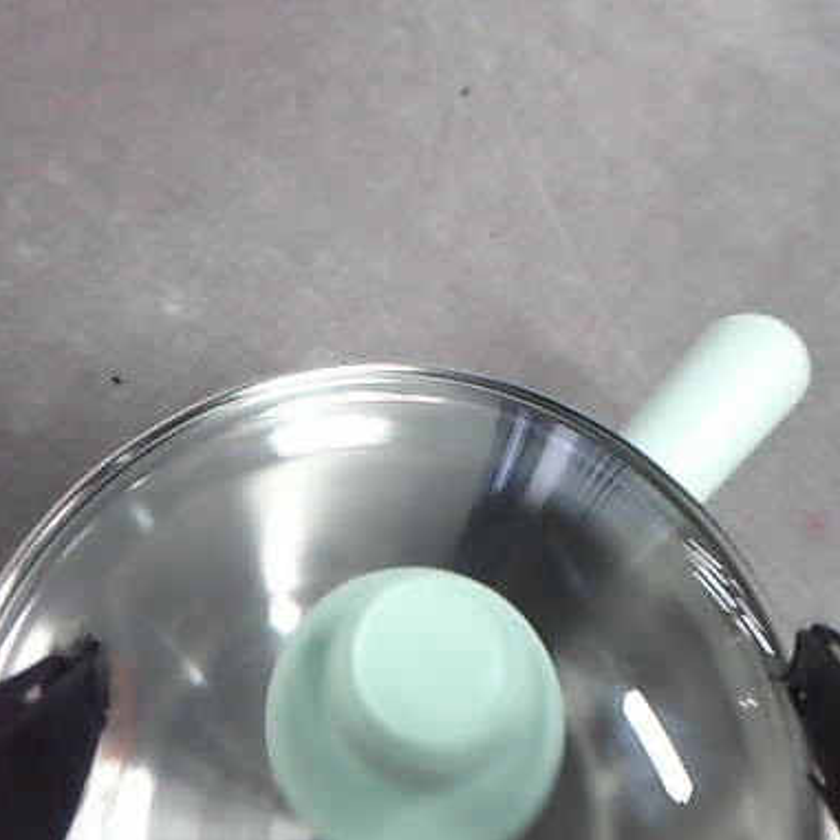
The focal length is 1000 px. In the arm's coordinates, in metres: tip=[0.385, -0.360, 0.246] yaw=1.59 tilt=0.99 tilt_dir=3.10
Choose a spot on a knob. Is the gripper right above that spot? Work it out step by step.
Knob: pixel (417, 715)
Where the gripper would land: (444, 742)
Error right in the picture ≈ -0.004 m
Error up in the picture ≈ 0.003 m
Picture right, in the arm's axes = (cos(yaw), sin(yaw)) = (cos(1.59), sin(1.59)) = (-0.019, 1.000)
Picture up, in the arm's axes = (-sin(yaw), cos(yaw)) = (-1.000, -0.019)
Move = error right · picture right + error up · picture up = -0.004 · (-0.019, 1.000) + 0.003 · (-1.000, -0.019) = (-0.003, -0.004) m
New position = tip + move = (0.385, -0.360) + (-0.003, -0.004) = (0.382, -0.364) m
Length of the move = √((-0.003)² + (-0.004)²) = 0.005 m
Lined up (within 0.02 m)? 0.005 < 0.02, so yes
